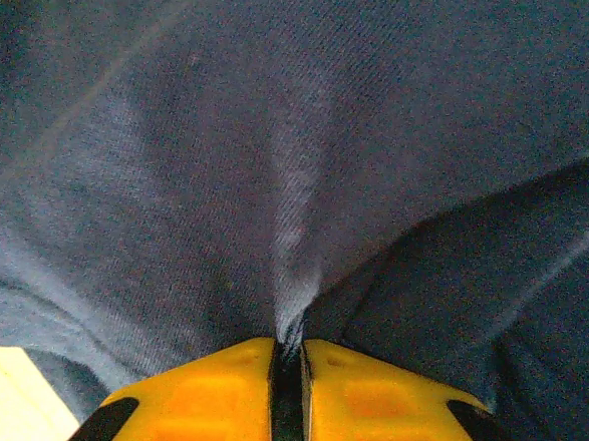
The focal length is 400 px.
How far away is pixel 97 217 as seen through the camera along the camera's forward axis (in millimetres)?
101

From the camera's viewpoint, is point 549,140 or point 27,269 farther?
point 27,269

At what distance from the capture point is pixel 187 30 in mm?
91

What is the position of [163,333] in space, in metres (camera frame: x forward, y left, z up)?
(0.096, 0.032, -0.028)

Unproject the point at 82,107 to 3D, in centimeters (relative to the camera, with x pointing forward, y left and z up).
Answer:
(10.0, 5.5, 2.9)

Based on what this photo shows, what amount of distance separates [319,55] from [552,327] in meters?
0.07

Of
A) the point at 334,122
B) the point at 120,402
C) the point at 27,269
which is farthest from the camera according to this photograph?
the point at 27,269

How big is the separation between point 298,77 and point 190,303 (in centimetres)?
5.9

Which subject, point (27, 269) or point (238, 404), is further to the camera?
point (27, 269)

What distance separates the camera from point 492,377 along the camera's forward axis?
82mm

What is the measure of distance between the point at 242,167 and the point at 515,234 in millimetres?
60

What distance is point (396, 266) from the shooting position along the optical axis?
8.7 cm

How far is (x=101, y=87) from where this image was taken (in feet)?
0.32

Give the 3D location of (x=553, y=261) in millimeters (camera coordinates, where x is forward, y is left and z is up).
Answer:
(76, -49, -8)

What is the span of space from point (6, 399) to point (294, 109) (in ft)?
0.49

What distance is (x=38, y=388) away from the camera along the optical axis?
134mm

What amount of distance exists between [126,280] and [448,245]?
7.7 centimetres

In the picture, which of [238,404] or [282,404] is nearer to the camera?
[238,404]

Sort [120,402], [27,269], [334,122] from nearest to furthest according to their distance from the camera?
1. [120,402]
2. [334,122]
3. [27,269]

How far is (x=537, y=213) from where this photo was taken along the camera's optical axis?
79 mm

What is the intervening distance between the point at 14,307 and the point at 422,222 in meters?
0.12

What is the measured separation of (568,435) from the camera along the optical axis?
7.6 cm

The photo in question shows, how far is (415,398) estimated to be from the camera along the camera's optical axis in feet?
0.21
